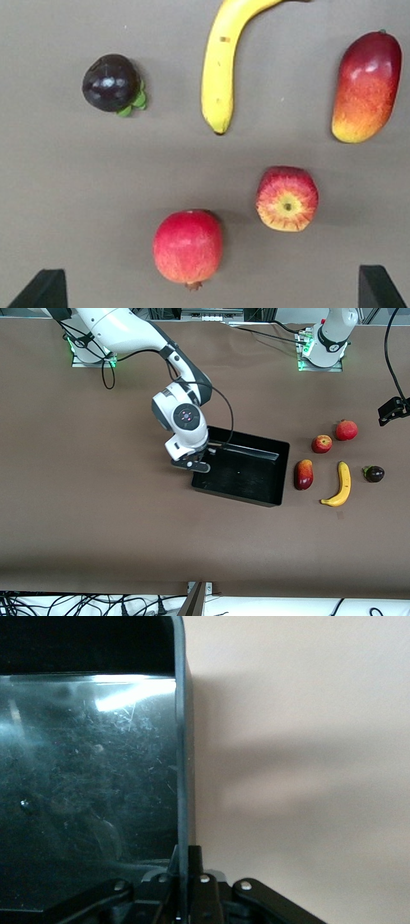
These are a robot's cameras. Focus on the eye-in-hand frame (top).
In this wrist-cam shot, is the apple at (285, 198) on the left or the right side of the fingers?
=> That's right.
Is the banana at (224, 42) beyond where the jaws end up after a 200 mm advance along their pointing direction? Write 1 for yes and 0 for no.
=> 1
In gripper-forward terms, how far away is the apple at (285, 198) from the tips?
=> The apple at (285, 198): 33.7 cm.
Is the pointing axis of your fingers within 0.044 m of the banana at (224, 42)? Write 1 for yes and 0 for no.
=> 0
